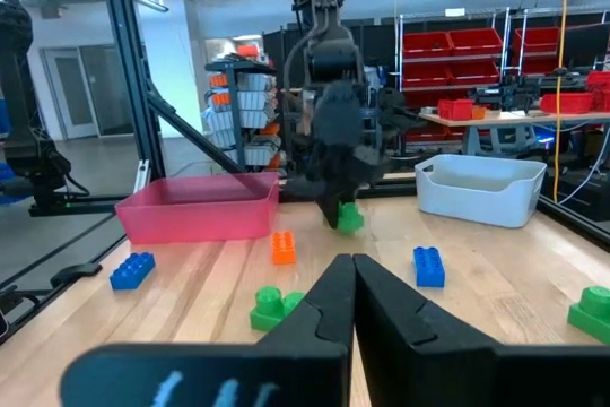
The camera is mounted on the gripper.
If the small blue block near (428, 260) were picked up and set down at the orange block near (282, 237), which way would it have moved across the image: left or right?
Left
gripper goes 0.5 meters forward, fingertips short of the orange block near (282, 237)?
No
